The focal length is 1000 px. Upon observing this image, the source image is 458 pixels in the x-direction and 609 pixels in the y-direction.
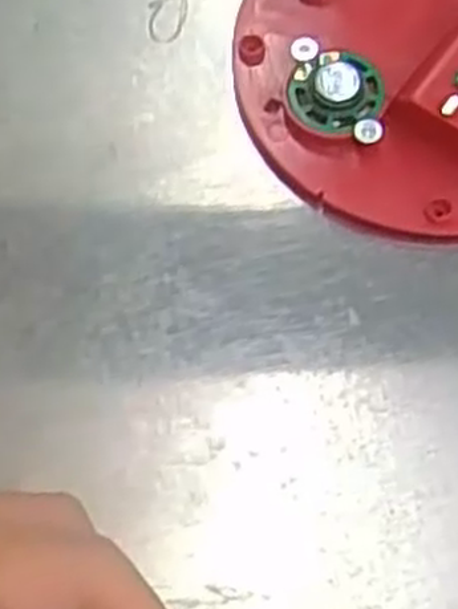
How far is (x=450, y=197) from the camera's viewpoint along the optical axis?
0.944 feet

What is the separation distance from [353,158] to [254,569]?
0.396 feet

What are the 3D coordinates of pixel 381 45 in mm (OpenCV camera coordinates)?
(49, -82, 316)

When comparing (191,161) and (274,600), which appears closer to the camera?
(274,600)

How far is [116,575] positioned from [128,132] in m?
0.144

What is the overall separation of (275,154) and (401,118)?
3.9 cm

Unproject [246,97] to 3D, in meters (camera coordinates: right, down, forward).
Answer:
(0.005, -0.064, 0.307)

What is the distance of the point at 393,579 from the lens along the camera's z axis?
26.0 cm

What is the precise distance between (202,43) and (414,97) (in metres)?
0.075

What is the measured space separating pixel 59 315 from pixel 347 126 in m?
0.109

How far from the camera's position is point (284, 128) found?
302 millimetres

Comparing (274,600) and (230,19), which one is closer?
(274,600)

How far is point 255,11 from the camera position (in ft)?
1.044

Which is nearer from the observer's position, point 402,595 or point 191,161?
point 402,595

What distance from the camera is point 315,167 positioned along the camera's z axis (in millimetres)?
298

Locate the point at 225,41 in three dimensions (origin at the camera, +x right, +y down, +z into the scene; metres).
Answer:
(-0.001, -0.085, 0.319)

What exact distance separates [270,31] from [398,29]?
4.1 centimetres

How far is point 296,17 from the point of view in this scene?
1.041 feet

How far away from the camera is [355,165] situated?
0.968ft

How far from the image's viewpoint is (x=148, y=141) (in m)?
0.310

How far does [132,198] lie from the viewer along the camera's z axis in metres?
0.309
